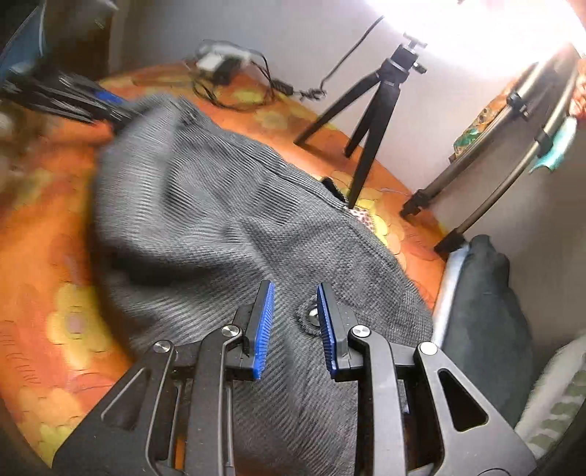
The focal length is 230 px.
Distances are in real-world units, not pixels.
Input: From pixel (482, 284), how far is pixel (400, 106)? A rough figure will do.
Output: 30 centimeters
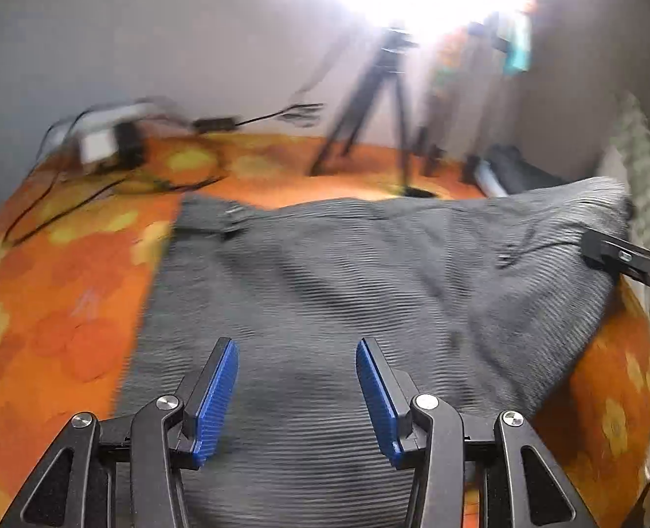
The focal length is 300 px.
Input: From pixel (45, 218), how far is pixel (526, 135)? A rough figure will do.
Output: 81 centimeters
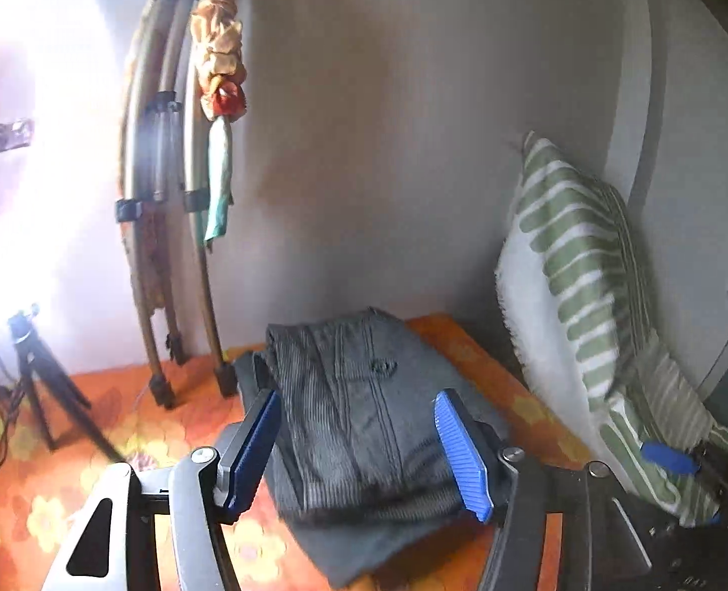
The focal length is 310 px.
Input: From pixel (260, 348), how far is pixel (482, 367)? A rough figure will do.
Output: 36 centimeters
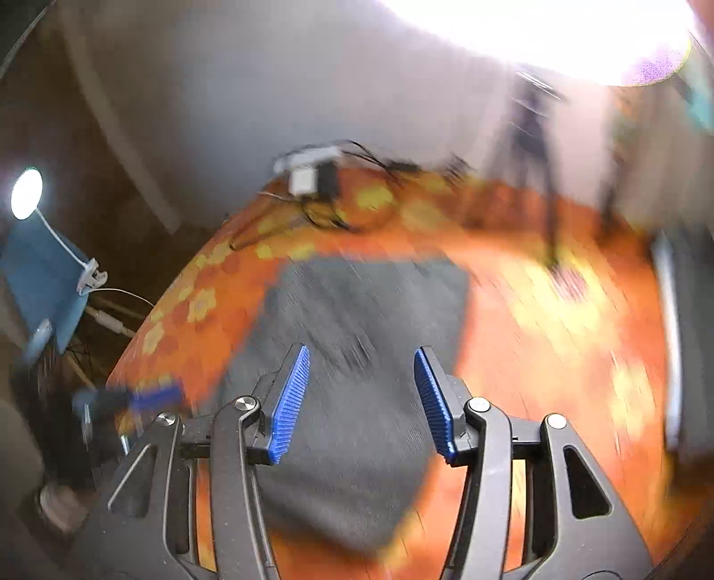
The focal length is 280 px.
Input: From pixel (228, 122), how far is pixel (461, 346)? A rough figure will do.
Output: 70 centimeters
